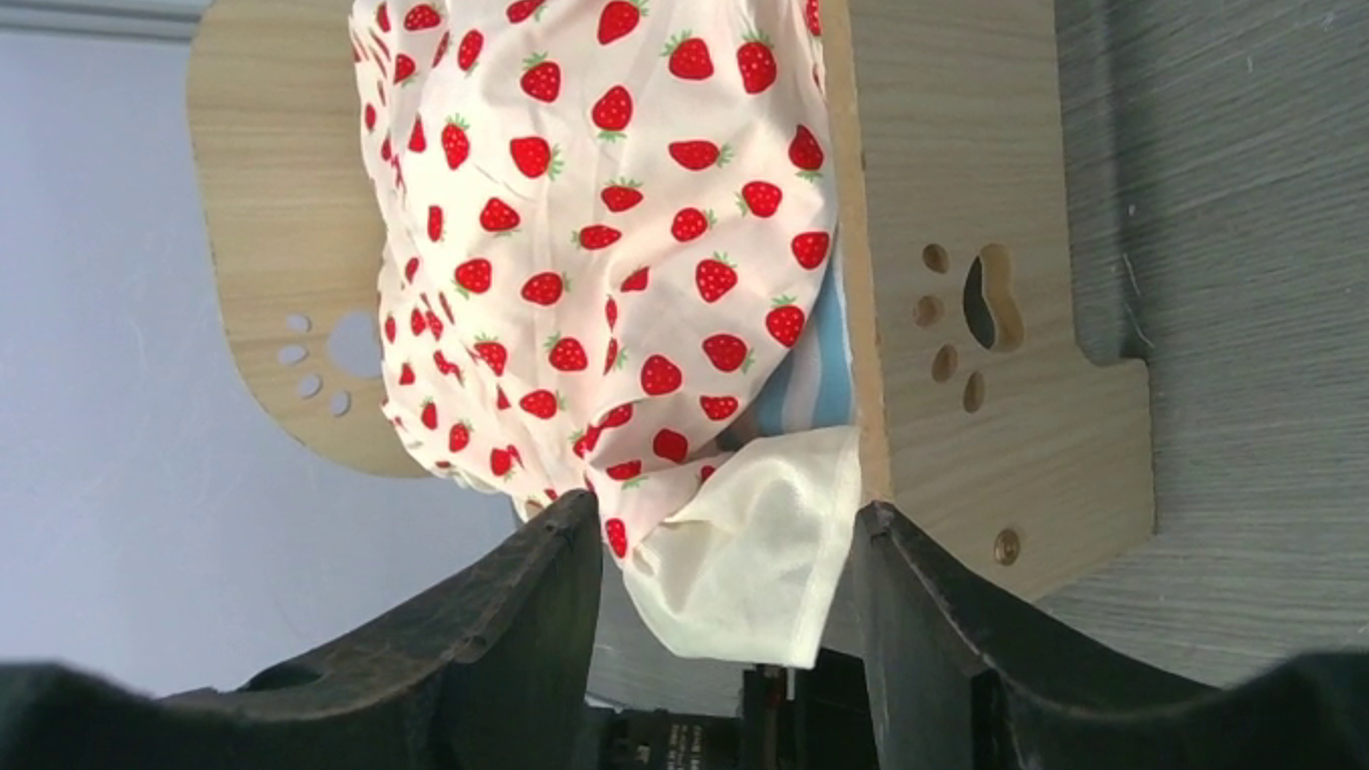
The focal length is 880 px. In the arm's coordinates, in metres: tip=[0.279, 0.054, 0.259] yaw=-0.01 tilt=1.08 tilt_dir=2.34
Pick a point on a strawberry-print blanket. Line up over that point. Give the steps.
Strawberry-print blanket: pixel (591, 83)
Where the gripper would land: (1311, 358)
Error right in the image ≈ -0.182 m
Error up in the image ≈ 0.094 m
Image right, in the arm's axes = (cos(yaw), sin(yaw)) = (cos(-0.01), sin(-0.01)) = (1.000, -0.010)
Image up, in the arm's axes = (-sin(yaw), cos(yaw)) = (0.010, 1.000)
Move = error right · image right + error up · image up = -0.182 · (1.000, -0.010) + 0.094 · (0.010, 1.000) = (-0.181, 0.096) m
Target = tip + move = (0.279, 0.054) + (-0.181, 0.096) = (0.098, 0.150) m
Distance to move = √((-0.181)² + 0.096²) = 0.205 m
Lined up already (within 0.02 m)? 0.205 ≥ 0.02, so no
